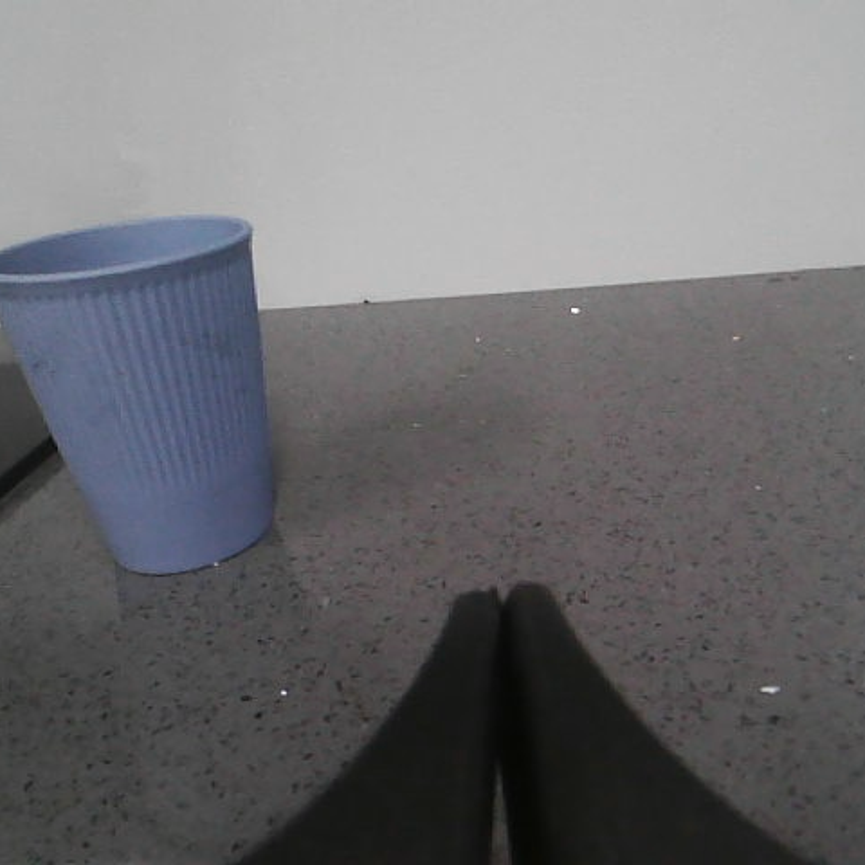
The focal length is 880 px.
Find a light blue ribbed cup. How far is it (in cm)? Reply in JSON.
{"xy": [145, 386], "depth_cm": 26.3}
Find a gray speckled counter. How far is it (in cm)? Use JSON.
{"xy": [683, 507], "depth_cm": 30.8}
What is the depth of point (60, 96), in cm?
54.7
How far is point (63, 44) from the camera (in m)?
0.536
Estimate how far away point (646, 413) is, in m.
0.386
